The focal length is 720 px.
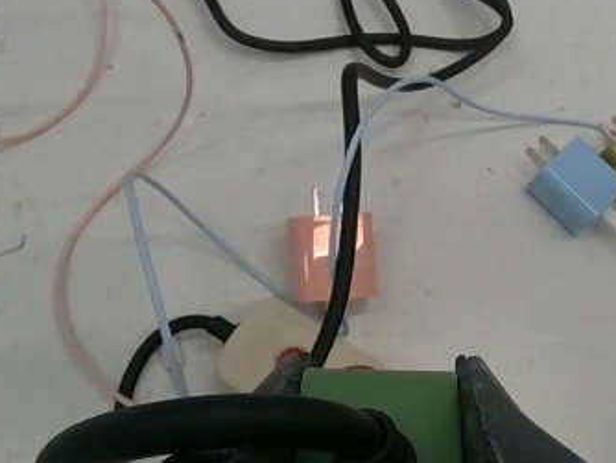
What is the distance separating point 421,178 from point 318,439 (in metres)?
0.32

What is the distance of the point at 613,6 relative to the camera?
0.48 meters

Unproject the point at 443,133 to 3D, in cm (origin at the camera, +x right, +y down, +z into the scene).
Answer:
(8.1, -5.8, 42.4)

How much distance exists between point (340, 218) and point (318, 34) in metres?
0.14

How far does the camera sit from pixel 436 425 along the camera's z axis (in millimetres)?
114

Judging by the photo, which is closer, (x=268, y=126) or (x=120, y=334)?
(x=120, y=334)

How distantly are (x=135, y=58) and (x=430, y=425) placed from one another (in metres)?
0.35

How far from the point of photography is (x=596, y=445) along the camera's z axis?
35.6 centimetres

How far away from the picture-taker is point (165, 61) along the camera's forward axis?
422mm

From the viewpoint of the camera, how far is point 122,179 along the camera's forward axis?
15.33 inches

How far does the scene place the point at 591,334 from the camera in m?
0.38

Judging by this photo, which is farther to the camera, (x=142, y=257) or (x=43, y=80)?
(x=43, y=80)

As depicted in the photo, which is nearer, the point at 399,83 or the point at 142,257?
the point at 142,257

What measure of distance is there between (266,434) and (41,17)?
38.6 centimetres

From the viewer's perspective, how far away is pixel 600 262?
40.0 centimetres

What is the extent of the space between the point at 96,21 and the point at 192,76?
0.204 ft

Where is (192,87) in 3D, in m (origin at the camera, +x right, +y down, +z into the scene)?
(-0.062, -0.080, 0.418)

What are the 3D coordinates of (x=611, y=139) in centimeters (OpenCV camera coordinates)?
(19.2, -5.9, 43.5)

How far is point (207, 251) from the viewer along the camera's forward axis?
37.9 cm

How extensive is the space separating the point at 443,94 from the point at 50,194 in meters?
0.23

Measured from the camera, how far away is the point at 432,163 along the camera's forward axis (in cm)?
41.4
